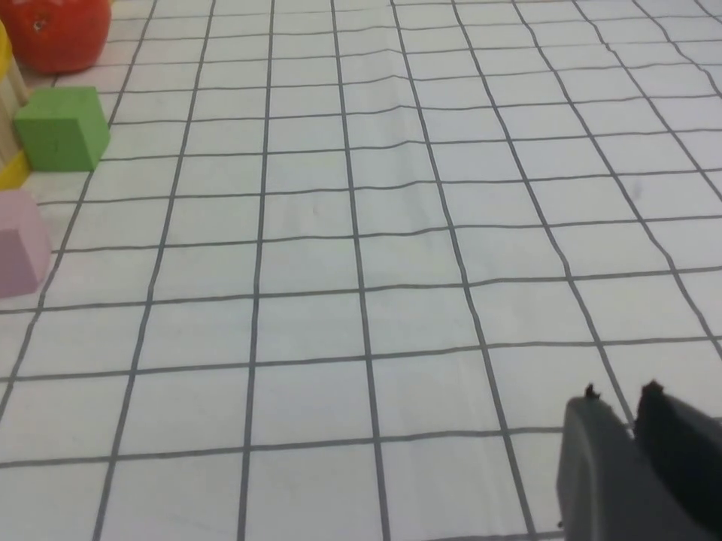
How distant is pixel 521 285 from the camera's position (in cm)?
31.8

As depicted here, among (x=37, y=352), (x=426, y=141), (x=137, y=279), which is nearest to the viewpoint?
(x=37, y=352)

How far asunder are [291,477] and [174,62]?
1.134 ft

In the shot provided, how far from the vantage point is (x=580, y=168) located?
384 millimetres

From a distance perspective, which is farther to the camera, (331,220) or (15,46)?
(15,46)

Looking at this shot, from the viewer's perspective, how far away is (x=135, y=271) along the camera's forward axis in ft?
1.075

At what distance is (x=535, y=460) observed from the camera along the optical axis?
0.251 metres

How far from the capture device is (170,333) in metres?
0.298

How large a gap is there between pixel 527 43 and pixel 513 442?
13.20 inches

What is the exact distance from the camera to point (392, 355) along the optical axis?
0.943ft

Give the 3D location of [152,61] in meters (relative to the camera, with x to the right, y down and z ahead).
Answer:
(-0.149, -0.150, 0.490)

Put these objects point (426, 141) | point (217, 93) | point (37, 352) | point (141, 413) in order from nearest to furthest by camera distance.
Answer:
point (141, 413)
point (37, 352)
point (426, 141)
point (217, 93)

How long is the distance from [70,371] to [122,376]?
0.022 meters

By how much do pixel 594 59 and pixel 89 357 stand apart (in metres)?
0.379

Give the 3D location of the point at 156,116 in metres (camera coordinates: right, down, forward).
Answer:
(-0.130, -0.098, 0.435)

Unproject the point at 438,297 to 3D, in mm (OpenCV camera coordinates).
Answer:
(36, 13, 312)

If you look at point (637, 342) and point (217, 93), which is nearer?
point (637, 342)

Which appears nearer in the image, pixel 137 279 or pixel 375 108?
pixel 137 279

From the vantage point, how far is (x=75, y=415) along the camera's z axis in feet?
0.876

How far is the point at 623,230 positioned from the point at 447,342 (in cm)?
11.9

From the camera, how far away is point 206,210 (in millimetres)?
362

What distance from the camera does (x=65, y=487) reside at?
0.800 feet

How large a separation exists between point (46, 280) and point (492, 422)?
21.6 cm
